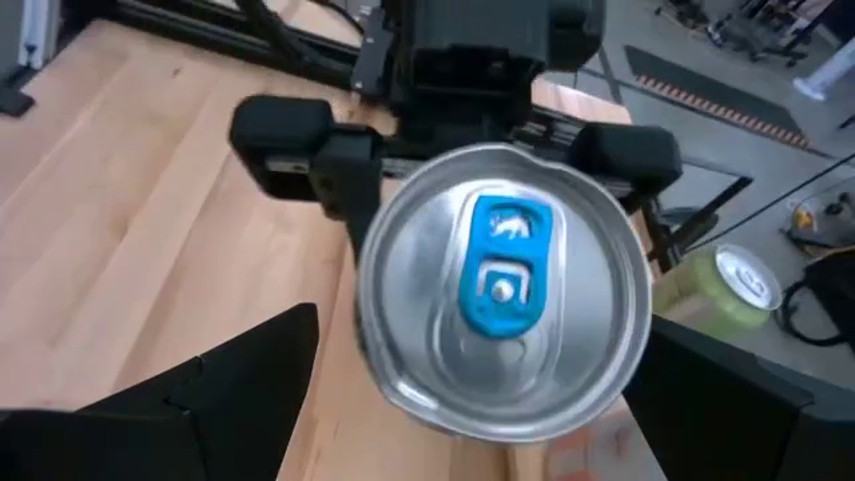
For which would a laser rangefinder at the camera measure a shorter light flight time: the silver can located at (502, 289) or the green can located at (716, 294)?
the silver can
To slide the silver can located at (502, 289) toward the green can located at (716, 294), which way should I push it, left or right, from the camera's view?
right
Answer false or true: the green can located at (716, 294) is to the right of the silver can located at (502, 289).
true
